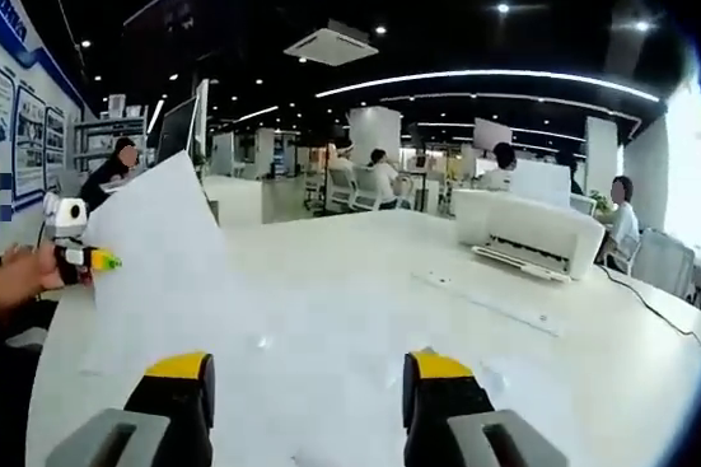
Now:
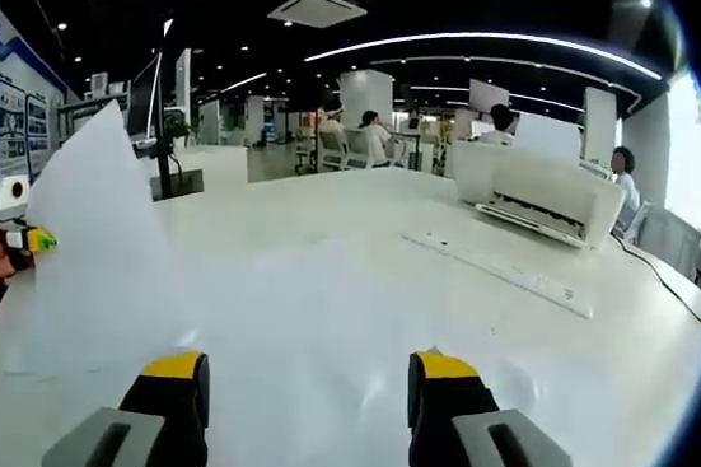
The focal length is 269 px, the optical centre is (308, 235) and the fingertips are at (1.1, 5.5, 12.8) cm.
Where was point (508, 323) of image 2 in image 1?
[498, 345]
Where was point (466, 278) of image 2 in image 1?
[460, 310]
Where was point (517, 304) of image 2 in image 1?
[506, 331]
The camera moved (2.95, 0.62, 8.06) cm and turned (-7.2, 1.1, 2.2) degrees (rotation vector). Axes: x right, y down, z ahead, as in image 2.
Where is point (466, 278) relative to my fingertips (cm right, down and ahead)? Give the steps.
Same point in image 1: (460, 310)
Lens distortion: too large to triangulate
Depth ≈ 25.8 cm
Right of the camera ≈ 17.6 cm
Down from the camera ≈ 4.7 cm
From the fingertips = (right, down, depth) - fingertips = (17.6, 4.7, 25.8) - (1.1, 5.5, 12.8) = (16.5, -0.8, 13.0) cm
Between the fingers? no
